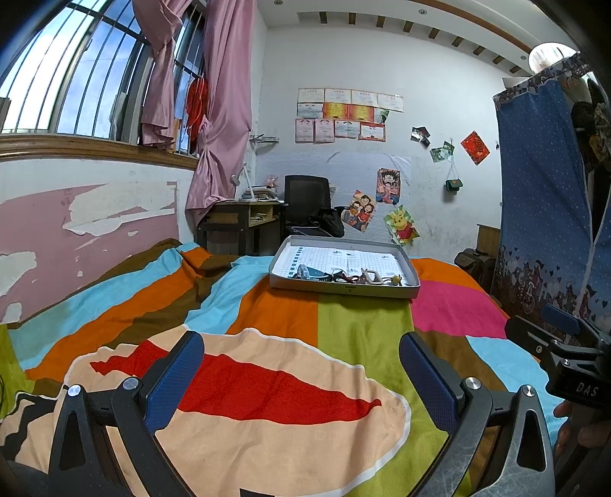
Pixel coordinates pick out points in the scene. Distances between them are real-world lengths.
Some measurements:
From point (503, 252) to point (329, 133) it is 194.1 cm.
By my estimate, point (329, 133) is 214.2 cm from the camera.
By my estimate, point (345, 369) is 35.6 cm from the camera.
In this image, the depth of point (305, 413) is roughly 26.1 cm.
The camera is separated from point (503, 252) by 101.7 cm.
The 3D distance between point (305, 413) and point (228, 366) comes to 13.6 cm.
